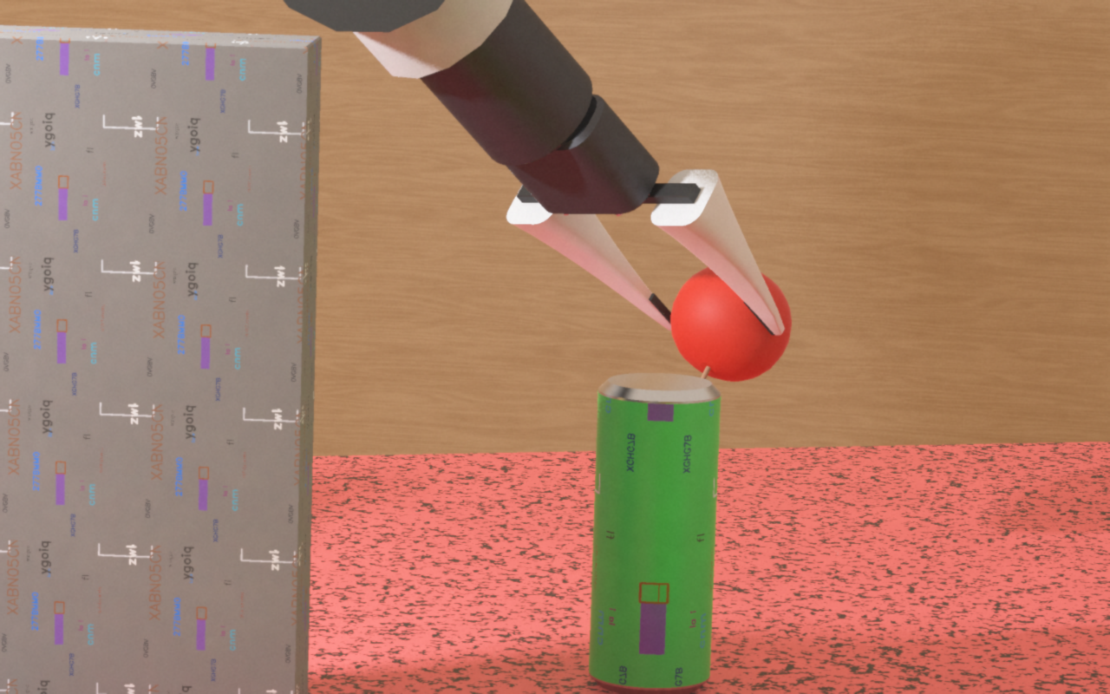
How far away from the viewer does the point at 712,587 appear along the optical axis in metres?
1.563

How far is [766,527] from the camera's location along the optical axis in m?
1.908

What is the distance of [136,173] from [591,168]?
0.352 meters

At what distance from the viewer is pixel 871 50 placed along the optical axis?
12.910ft

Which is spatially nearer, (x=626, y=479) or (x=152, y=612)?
(x=152, y=612)

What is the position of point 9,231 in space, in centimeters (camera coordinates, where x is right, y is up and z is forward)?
(-20.7, 4.4, 136.9)

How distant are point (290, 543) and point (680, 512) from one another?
0.718 feet

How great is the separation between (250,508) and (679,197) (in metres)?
0.367

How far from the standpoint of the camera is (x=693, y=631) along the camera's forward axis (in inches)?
61.12

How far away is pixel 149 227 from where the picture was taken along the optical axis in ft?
4.485

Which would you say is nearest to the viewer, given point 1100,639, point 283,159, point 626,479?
point 283,159

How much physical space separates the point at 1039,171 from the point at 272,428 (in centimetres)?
264.1

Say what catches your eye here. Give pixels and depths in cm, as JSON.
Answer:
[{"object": "can", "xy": [654, 533], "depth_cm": 153.9}]

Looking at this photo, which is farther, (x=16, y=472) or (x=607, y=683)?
(x=607, y=683)

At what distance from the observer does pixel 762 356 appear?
176.4cm

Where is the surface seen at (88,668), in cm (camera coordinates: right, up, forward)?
(-18.0, -12.4, 139.5)

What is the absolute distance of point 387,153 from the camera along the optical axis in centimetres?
402.4

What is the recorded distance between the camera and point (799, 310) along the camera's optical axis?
3990mm
